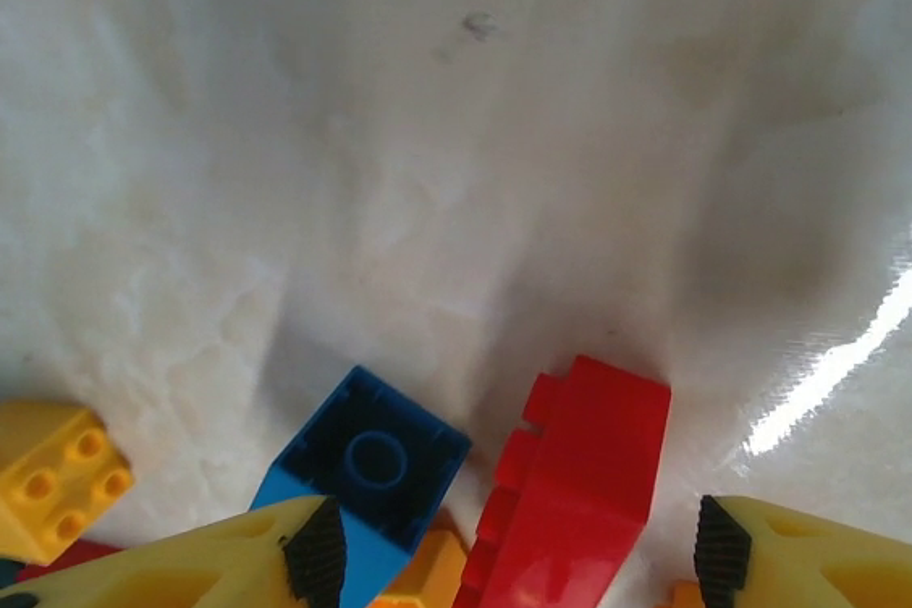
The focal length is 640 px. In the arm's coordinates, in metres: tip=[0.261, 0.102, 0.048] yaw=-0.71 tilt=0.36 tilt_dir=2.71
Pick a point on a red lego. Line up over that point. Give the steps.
Red lego: pixel (574, 482)
Spot straight below the gripper: (538, 486)
Offset right in the picture ~ 0.005 m
Offset up in the picture ~ 0.003 m
Picture right, in the arm's axes = (cos(yaw), sin(yaw)) = (cos(-0.71), sin(-0.71)) = (0.758, -0.652)
Picture up, in the arm's axes = (-sin(yaw), cos(yaw)) = (0.652, 0.758)
Move = offset right * picture right + offset up * picture up = 0.005 * (0.758, -0.652) + 0.003 * (0.652, 0.758) = (0.006, -0.001) m
Target = tip + move = (0.261, 0.102) + (0.006, -0.001) = (0.267, 0.101) m
Distance to move = sqrt(0.006**2 + (-0.001)**2) = 0.006 m
Lined up before moving (within 0.02 m)? 0.006 < 0.02, so yes
